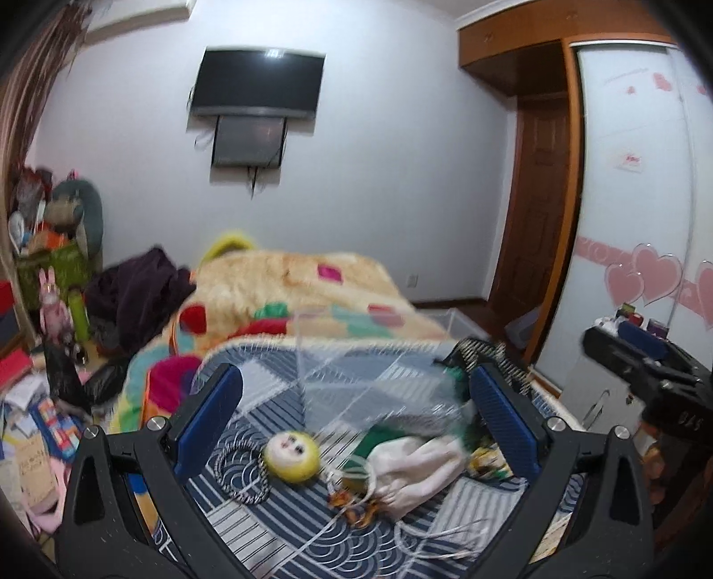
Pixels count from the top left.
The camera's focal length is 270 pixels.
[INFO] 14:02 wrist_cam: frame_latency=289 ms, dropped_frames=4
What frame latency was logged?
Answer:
289 ms
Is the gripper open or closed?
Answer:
The gripper is open.
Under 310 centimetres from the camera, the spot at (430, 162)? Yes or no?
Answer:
Yes.
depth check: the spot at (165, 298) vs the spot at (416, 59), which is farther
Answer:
The spot at (416, 59).
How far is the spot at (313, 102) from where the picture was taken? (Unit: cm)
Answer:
128.0 centimetres.
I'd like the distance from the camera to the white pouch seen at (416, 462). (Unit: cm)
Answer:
16.8 centimetres.
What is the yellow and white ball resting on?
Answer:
The blue and white patterned fabric
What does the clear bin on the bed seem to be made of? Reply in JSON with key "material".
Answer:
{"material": "plastic"}
